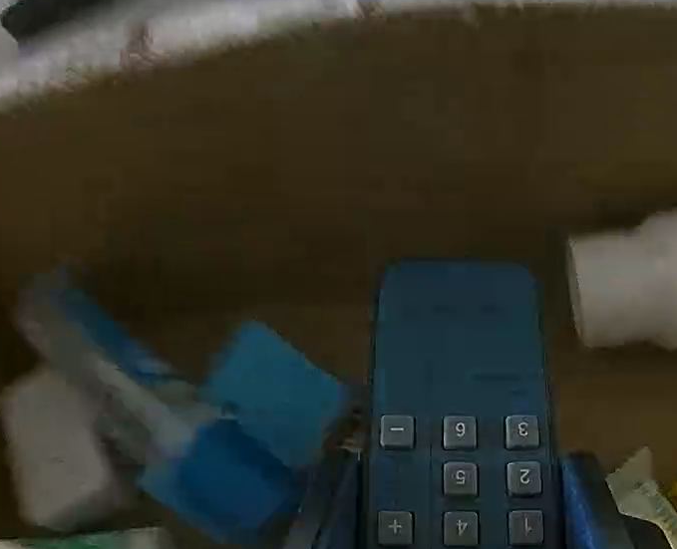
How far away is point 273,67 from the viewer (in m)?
0.14

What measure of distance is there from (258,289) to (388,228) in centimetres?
5.5

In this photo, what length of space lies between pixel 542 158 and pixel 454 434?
3.50 inches

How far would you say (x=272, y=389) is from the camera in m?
0.19

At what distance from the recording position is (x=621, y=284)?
0.17 meters

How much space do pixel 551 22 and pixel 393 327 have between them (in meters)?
0.08

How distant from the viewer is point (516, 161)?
0.17 meters

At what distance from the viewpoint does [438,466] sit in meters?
0.11

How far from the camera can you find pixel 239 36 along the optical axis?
0.13 meters

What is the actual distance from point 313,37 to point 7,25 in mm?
410

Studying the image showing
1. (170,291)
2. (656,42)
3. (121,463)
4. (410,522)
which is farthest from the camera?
(170,291)

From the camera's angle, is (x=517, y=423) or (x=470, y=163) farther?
(x=470, y=163)

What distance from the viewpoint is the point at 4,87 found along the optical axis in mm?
366

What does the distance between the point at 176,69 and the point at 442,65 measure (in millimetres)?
63

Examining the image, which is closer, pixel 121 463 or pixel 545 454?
pixel 545 454

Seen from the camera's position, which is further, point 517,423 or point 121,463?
point 121,463

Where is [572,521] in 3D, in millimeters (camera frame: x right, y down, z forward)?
(39, 43, 94)

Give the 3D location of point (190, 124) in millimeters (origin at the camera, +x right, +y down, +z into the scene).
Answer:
(-39, -39, 153)

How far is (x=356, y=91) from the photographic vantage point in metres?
0.14

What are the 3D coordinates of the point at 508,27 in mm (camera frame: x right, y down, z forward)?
(37, -58, 130)

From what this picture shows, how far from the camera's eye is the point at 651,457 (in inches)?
6.83

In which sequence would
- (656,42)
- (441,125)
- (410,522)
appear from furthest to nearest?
1. (441,125)
2. (656,42)
3. (410,522)

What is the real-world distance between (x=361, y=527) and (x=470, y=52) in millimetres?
106
